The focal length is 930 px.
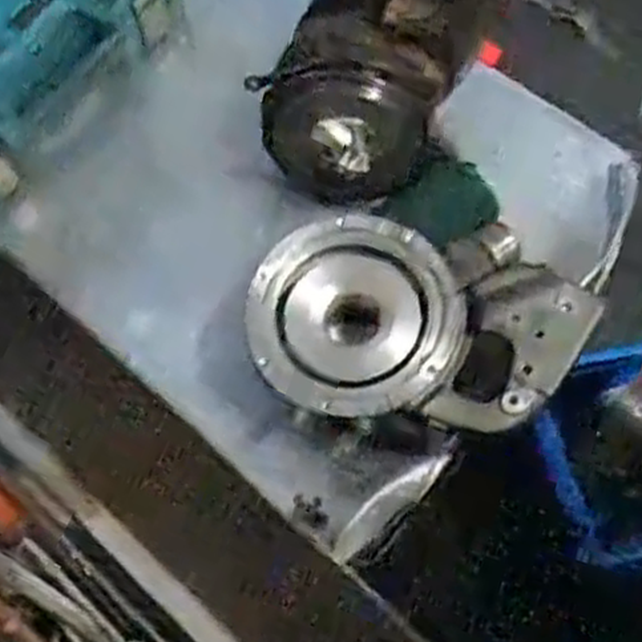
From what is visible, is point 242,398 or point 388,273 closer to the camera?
point 388,273

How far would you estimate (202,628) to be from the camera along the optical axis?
0.518m

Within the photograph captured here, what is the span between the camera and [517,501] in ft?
1.806

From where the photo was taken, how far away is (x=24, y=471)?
1.772 feet

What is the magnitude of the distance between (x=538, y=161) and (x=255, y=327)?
25.7 centimetres

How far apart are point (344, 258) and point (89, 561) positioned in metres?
0.237

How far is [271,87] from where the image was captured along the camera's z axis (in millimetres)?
618

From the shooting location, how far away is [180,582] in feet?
1.736

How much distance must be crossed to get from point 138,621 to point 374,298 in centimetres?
23.6

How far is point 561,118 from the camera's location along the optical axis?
0.686 meters

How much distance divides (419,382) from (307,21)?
242mm

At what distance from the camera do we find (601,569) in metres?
0.523

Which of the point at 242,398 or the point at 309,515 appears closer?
the point at 309,515

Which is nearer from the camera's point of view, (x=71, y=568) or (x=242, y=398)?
(x=71, y=568)

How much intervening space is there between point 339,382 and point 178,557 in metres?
0.140

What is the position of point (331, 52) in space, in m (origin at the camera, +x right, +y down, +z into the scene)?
(0.007, -0.173, 0.596)

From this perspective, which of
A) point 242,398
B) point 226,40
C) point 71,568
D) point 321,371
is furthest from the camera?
point 226,40

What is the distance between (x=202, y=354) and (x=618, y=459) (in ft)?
0.968

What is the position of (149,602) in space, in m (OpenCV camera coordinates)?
(-0.095, 0.156, 0.518)

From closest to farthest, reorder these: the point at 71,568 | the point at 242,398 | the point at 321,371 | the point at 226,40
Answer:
the point at 71,568
the point at 321,371
the point at 242,398
the point at 226,40

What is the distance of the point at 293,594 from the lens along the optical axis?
0.535m

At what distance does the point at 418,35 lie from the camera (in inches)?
23.54

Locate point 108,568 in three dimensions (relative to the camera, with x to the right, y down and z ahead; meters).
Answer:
(-0.119, 0.138, 0.523)
